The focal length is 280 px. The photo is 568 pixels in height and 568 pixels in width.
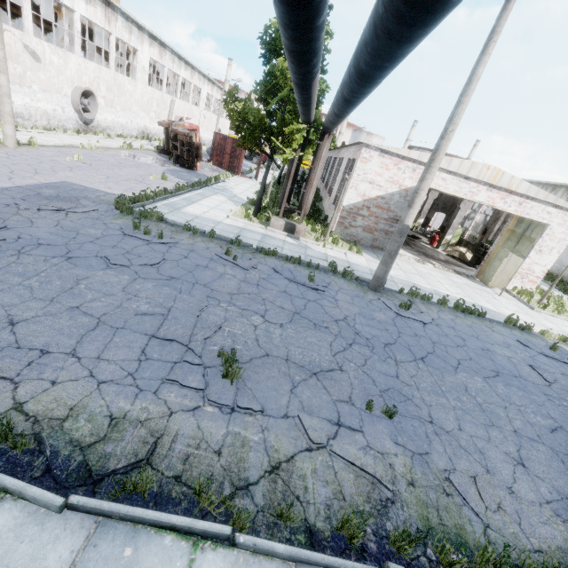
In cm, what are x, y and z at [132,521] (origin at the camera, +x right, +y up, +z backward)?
(-152, -239, -285)

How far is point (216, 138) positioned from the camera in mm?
29328

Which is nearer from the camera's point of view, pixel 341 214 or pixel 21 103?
pixel 341 214

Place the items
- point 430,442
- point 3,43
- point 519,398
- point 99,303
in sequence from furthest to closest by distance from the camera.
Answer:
point 3,43 > point 519,398 > point 99,303 > point 430,442

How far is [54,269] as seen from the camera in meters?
6.23

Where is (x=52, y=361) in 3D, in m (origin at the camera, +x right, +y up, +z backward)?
(-3.44, -1.15, -4.22)

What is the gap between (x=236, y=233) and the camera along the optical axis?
11.9 metres

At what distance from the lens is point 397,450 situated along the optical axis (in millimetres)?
4535

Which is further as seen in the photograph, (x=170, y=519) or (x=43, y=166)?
(x=43, y=166)

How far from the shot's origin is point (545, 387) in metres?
7.70

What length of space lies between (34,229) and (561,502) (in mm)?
12466

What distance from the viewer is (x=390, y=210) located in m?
15.8

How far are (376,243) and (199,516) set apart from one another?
1573cm

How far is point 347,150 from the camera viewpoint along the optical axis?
20.5 m

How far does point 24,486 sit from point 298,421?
327cm

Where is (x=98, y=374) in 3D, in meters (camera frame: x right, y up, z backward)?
(-2.77, -1.35, -4.25)

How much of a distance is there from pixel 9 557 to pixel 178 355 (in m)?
2.85

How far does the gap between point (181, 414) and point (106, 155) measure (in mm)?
20676

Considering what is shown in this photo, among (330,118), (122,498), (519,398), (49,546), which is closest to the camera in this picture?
(49,546)

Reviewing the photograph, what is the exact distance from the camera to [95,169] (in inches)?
587

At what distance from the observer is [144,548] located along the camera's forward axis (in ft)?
8.95

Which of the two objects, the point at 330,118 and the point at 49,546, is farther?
the point at 330,118

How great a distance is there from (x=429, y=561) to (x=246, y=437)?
2.55 metres
